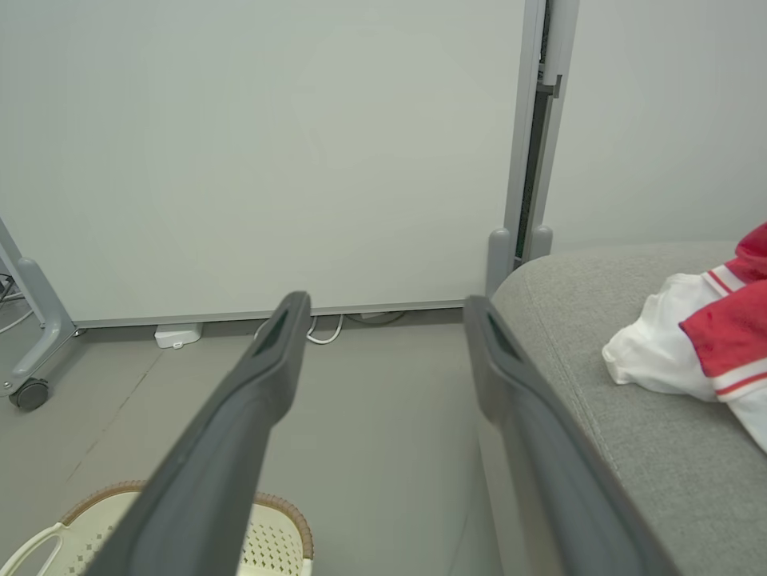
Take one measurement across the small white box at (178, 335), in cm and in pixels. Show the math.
Actual size ≈ 9.8 cm
Edge pixels: (155, 337), (200, 334)
Size in pixels = √((200 - 155)² + (337 - 334)²) = 45 px
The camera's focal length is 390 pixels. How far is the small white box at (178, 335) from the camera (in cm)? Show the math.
Depth = focal length × actual size / size in pixels = 390 × 9.8 / 45 = 84.9 cm
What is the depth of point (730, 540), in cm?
18.5
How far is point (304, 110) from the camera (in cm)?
62.5
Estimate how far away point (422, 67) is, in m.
0.594
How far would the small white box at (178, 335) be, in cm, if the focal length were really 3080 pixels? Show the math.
Depth = focal length × actual size / size in pixels = 3080 × 9.8 / 45 = 670.8 cm
